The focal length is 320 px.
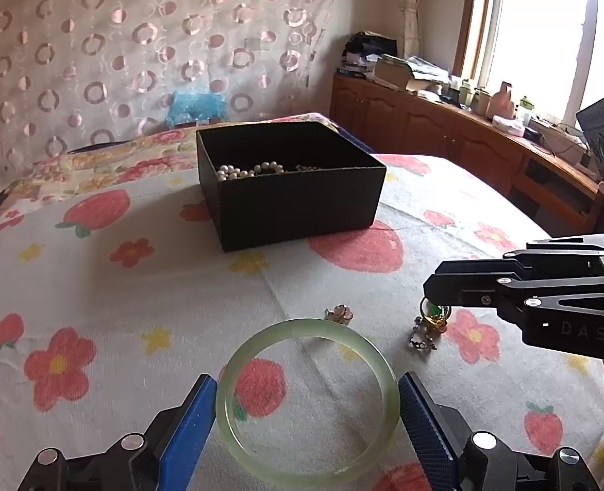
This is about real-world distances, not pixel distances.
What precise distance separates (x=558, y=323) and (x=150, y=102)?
214.8 centimetres

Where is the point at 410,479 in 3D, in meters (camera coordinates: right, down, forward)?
(0.050, 0.103, 0.107)

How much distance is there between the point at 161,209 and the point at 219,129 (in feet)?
0.302

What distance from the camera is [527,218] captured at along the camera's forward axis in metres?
0.342

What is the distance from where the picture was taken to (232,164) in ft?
0.994

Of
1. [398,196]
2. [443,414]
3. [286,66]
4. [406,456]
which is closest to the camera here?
[443,414]

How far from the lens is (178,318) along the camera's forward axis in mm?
172

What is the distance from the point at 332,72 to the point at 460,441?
2422 millimetres

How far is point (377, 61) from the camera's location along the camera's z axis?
171.5cm

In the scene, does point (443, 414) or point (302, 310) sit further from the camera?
point (302, 310)

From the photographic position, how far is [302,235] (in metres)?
0.242

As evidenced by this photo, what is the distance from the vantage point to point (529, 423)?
0.127m

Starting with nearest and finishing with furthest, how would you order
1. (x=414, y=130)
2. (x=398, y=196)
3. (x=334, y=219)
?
(x=334, y=219)
(x=398, y=196)
(x=414, y=130)

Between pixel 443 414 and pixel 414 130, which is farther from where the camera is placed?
pixel 414 130

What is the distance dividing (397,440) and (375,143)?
1971 millimetres

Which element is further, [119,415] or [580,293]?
[119,415]

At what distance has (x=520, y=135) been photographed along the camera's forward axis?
1156mm

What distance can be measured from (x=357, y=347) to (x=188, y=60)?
6.925ft

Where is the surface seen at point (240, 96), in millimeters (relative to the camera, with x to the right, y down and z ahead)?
(-406, -1009, 1931)

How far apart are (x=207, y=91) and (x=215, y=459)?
2.140 meters

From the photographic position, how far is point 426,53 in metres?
1.767

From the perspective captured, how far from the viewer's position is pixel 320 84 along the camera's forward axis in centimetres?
210.0

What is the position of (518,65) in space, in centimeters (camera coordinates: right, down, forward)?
(124.6, -114.6, 133.7)
